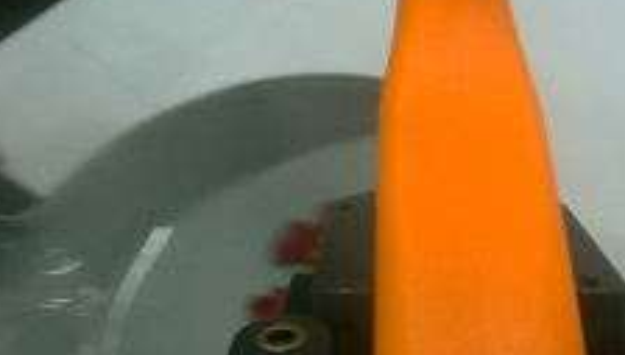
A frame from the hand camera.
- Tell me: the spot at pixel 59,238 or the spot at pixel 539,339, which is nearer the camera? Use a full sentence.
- Comparing the spot at pixel 59,238 with the spot at pixel 539,339, the nearer to the camera is the spot at pixel 539,339.
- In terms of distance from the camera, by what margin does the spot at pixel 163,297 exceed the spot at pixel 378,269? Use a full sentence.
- The range offset of the spot at pixel 163,297 beyond the spot at pixel 378,269 is 6.1 inches.
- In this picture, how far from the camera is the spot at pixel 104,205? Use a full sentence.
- By my estimate, the spot at pixel 104,205 is 9.4 inches from the camera.
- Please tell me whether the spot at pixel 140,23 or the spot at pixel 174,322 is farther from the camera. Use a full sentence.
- When the spot at pixel 140,23 and the spot at pixel 174,322 are compared by camera distance, the farther is the spot at pixel 140,23.
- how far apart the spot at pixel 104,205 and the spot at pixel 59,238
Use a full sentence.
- The estimated distance from the spot at pixel 59,238 to the spot at pixel 104,205 is 0.8 inches.
